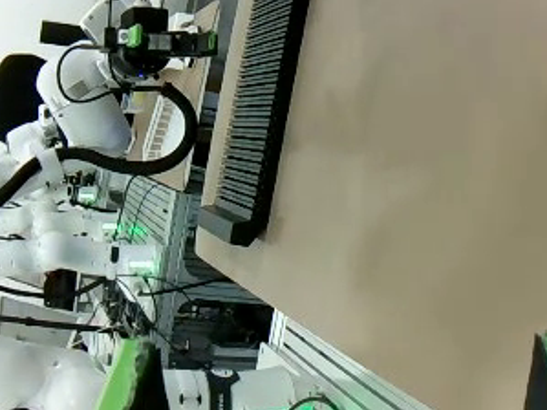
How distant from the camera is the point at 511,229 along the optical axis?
0.451 metres

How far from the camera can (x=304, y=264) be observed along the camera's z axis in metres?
0.760

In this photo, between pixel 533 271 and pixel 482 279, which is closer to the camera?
pixel 533 271

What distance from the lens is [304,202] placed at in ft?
2.576

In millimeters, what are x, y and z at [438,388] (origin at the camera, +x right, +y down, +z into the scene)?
(130, 149, 501)

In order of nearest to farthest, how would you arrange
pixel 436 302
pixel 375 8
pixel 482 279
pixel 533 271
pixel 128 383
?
1. pixel 128 383
2. pixel 533 271
3. pixel 482 279
4. pixel 436 302
5. pixel 375 8

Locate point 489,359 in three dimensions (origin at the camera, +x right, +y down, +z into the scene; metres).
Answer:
(0.155, 0.114, 0.452)

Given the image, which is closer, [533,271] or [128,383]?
[128,383]

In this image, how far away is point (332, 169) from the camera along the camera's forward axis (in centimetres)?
73.0

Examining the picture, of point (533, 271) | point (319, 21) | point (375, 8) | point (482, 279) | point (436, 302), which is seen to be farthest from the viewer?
point (319, 21)

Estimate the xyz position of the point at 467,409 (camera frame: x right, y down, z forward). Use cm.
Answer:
(14.3, 15.5, 46.3)

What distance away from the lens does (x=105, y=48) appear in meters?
0.868

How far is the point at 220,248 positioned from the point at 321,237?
1.153 feet

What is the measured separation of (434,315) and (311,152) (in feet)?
1.034

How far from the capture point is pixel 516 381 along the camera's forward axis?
0.419m

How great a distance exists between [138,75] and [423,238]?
505 mm

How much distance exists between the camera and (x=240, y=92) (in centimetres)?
99.9

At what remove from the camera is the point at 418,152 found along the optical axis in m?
0.576

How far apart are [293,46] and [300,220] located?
0.246 meters

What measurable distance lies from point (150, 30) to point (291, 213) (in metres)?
0.307

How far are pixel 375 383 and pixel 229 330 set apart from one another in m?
1.897

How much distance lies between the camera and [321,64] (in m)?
0.795
